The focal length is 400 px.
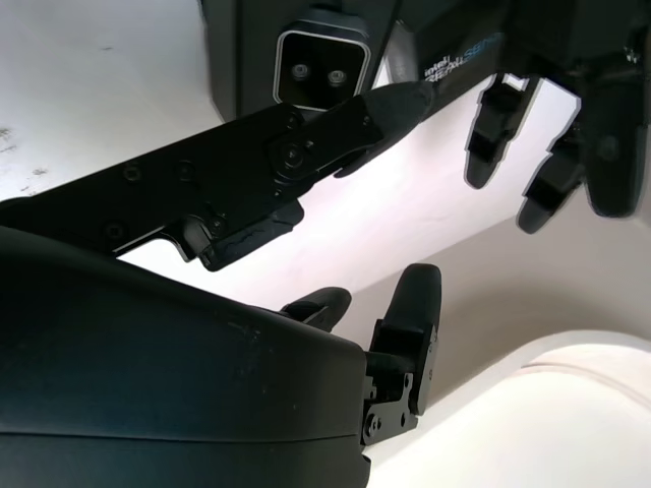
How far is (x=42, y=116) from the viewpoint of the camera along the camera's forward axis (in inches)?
7.59

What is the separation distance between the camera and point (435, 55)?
0.244 metres

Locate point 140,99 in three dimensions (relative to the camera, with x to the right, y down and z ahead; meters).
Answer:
(-0.103, -0.078, 0.212)

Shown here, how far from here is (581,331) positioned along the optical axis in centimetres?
97.4

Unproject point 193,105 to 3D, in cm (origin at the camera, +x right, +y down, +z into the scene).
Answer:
(-8.2, -8.2, 23.2)

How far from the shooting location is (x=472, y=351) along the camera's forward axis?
1.131 meters

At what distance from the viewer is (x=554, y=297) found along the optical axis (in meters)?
1.111

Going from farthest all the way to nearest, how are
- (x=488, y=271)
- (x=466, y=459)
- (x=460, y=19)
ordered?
(x=488, y=271) → (x=466, y=459) → (x=460, y=19)

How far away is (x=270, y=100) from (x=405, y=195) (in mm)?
340

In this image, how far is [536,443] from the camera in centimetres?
103.8

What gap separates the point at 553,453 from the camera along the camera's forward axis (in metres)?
1.036

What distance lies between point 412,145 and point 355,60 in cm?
21.9

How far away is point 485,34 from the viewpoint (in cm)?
25.0

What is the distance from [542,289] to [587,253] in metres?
0.154

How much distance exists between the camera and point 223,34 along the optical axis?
0.175 metres

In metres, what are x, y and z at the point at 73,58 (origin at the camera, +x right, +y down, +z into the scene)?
(-0.118, -0.084, 0.179)

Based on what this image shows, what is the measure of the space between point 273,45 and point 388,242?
480mm

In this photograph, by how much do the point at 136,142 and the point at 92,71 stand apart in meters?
0.050

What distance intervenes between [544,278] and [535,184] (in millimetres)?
957

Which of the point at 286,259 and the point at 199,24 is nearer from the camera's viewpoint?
the point at 199,24

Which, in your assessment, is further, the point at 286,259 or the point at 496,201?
the point at 496,201

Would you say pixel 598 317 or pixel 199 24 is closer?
pixel 199 24

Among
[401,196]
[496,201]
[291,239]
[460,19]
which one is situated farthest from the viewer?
[496,201]
